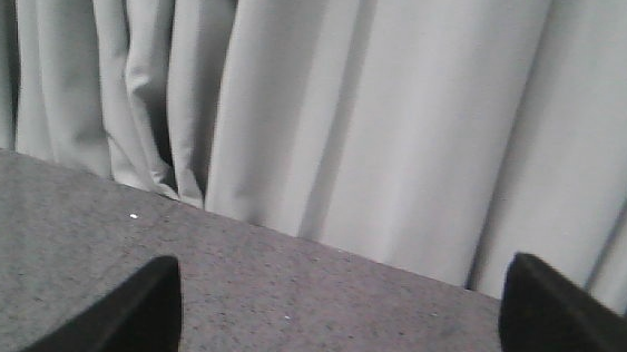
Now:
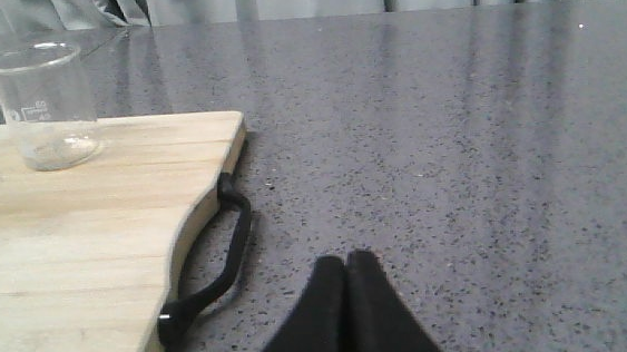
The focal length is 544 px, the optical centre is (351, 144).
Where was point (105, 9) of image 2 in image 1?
[160, 180]
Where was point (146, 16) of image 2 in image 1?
[202, 199]
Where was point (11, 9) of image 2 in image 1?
[60, 145]
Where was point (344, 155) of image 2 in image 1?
out of view
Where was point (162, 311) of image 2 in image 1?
out of view
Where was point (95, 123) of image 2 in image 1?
out of view
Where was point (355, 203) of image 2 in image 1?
out of view
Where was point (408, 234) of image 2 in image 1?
out of view
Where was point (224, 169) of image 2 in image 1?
out of view
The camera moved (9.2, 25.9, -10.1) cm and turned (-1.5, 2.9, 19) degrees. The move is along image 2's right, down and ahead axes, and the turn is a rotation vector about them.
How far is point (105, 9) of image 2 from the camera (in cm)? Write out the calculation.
In image 1: (160, 180)
Lens distortion: small
Corrected for the turn = (160, 180) rotated by (1.5, -2.9, -19) degrees = (150, 232)
Parallax in y = 232 - 9 = 223 px
Pixels from centre = 232 - 144 = 88 px
Depth = (focal length × move down - pixels from centre × move ahead) / parallax = (544 × 25.9 - 88 × (-10.1)) / 223 = (14089.6 - (-888.8)) / 223 = 14978.4 / 223 = 67.2 cm
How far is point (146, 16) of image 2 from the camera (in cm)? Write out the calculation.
In image 1: (202, 199)
Lens distortion: small
Corrected for the turn = (202, 199) rotated by (1.5, -2.9, -19) degrees = (197, 236)
Parallax in y = 236 - 16 = 220 px
Pixels from centre = 236 - 144 = 92 px
Depth = (focal length × move down - pixels from centre × move ahead) / parallax = (544 × 25.9 - 92 × (-10.1)) / 220 = (14089.6 - (-929.2)) / 220 = 15018.8 / 220 = 68.3 cm
